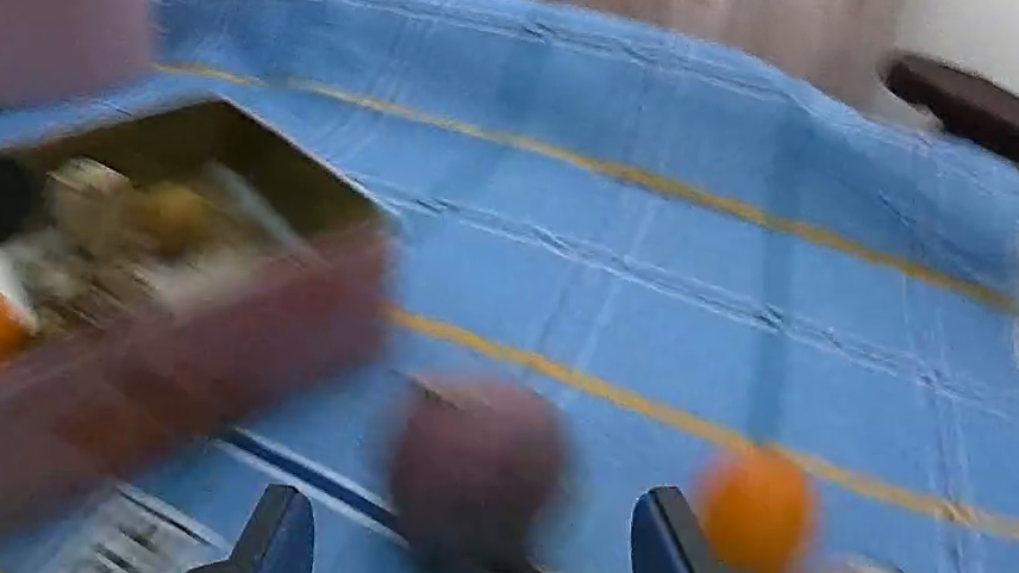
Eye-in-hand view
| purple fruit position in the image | [479, 465] |
